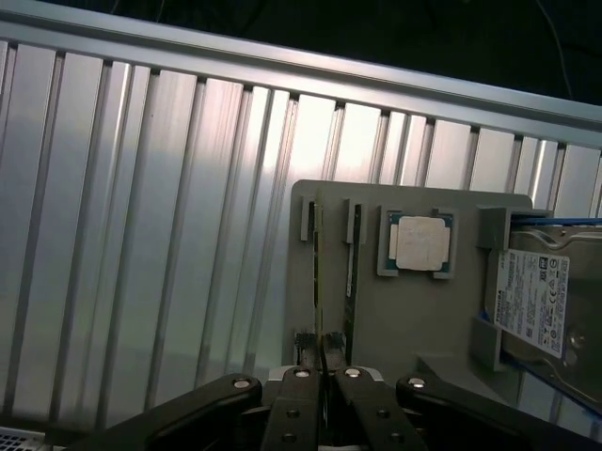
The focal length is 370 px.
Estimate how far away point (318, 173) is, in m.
0.317
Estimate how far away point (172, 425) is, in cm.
8.1
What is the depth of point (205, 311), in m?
0.316
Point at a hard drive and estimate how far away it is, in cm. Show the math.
Pixel: (544, 282)
Edges: (543, 225), (543, 379)
Size in the image = 379 - 225 = 154 px
Physical size ≈ 10.0 cm
Distance = focal length · physical size / size in the image = 370 · 10.0 / 154 = 24.0 cm
